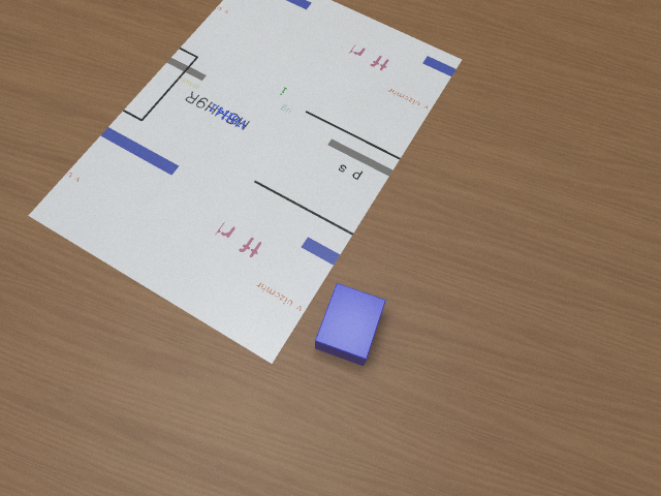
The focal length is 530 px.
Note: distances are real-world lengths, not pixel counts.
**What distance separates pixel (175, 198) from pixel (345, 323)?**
about 16.1 cm

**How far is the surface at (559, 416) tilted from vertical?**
about 90 deg

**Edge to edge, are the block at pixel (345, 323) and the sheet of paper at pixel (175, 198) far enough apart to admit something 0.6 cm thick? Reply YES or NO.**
YES

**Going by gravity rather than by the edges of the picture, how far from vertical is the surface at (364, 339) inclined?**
about 90 deg

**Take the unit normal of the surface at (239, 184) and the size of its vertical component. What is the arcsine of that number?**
about 90 deg

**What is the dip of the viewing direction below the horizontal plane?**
about 68 deg

